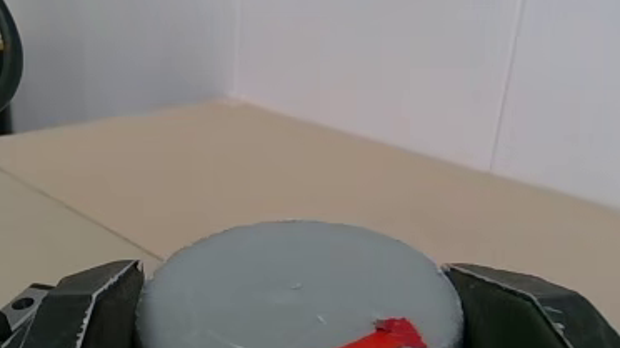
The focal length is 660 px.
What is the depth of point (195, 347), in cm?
8.3
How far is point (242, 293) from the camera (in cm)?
9.3
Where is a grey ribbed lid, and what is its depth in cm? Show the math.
Pixel: (292, 325)
Edge pixels: (140, 340), (459, 340)
Size in the image = 459 - 140 = 319 px
True size ≈ 4.1 cm
Distance = focal length × true size / size in the image = 660 × 4.1 / 319 = 8.5 cm
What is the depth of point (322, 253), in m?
0.102
